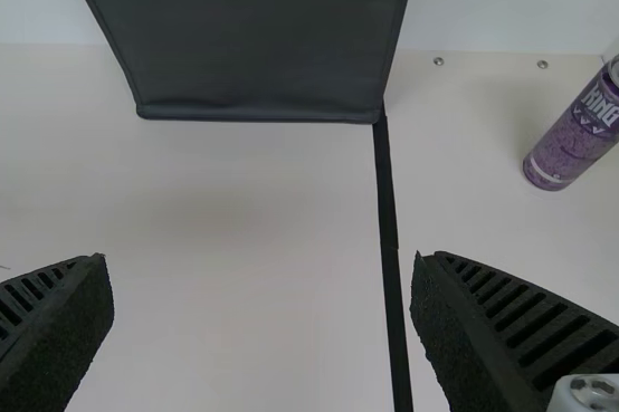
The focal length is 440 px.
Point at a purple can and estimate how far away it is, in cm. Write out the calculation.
Location: (579, 137)
Endpoints: (572, 104), (617, 142)
Span in the image = sqrt((617 - 572)**2 + (142 - 104)**2) = 59 px
Physical span ~ 5.5 cm
Depth = focal length * physical span / span in the image = 440 * 5.5 / 59 = 41.0 cm
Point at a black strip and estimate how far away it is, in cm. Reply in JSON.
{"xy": [391, 260], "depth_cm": 46.5}
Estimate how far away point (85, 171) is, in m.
0.51
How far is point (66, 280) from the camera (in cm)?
9.7
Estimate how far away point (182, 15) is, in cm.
40.6
